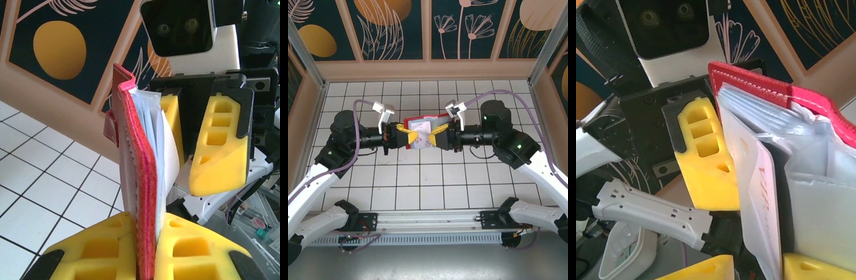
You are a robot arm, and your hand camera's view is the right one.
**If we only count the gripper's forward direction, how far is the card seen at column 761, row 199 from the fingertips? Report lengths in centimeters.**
0.8 cm

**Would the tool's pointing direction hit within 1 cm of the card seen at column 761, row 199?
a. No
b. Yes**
a

